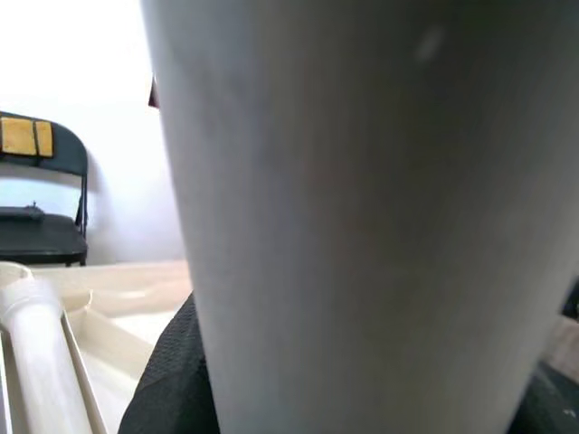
[request] Report the depth value at the point at (x=148, y=279). [mm] A rough figure will do.
[reply] around 456 mm
[request] What distance is there between the point at (x=59, y=297) and the leg at (x=362, y=207)? [mm] A rough figure will do.
[reply] around 391 mm
[request] Give me the depth of the leg at (x=362, y=207). [mm] A rough figure will do.
[reply] around 45 mm
[request] Quick check: how far is the point at (x=334, y=165) from the point at (x=423, y=149)? [mm] A rough figure will do.
[reply] around 10 mm
[request] What's the z-distance of the point at (x=334, y=165) from the camera? [mm] A rough figure will do.
[reply] around 43 mm
[request] Which one's nearer, the point at (x=169, y=145) or the point at (x=59, y=297)?
[reply] the point at (x=169, y=145)
[request] Quick one: the point at (x=242, y=210) or the point at (x=126, y=313), which is farther out from the camera?
[reply] the point at (x=126, y=313)
